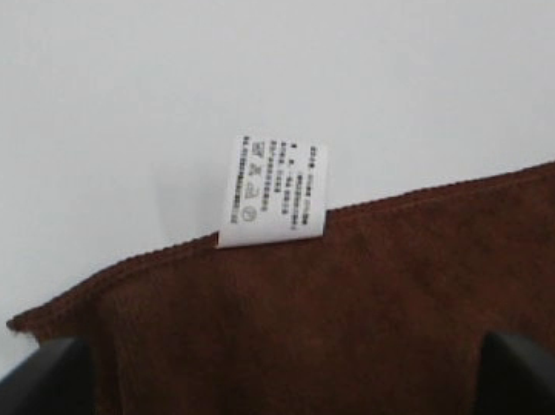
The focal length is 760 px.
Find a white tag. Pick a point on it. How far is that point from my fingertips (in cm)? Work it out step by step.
Where the fingertips would meet: pixel (282, 390), depth ≈ 12.1 cm
White tag: pixel (277, 182), depth ≈ 19.8 cm
Ahead = object depth - fingertip depth = 19.8 - 12.1 = 7.7 cm
Right of the fingertips ≈ -0.1 cm
Down from the fingertips ≈ -3.4 cm
Straight-line distance = √(ahead² + right² + down²) = √(7.7² + (-0.1)² + (-3.4)²) = 8.4 cm
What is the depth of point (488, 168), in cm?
22.2
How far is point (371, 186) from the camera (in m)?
0.218
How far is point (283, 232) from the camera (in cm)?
19.7
